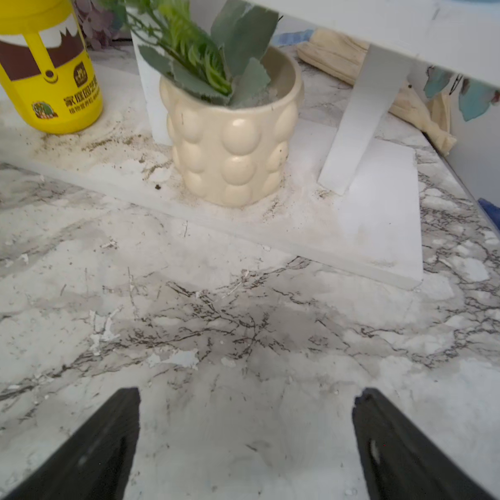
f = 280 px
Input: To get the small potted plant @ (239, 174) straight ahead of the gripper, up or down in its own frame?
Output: Up.
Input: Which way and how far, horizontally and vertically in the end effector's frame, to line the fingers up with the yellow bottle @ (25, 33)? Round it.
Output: 15 centimetres to the left, 12 centimetres up.
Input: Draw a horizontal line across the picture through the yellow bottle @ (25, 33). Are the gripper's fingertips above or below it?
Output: Below.
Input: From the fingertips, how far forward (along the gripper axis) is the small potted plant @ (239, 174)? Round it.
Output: 14 centimetres.
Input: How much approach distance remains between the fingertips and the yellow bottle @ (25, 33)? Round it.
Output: 17 centimetres.
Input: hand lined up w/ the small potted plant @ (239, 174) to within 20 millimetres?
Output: Nope.
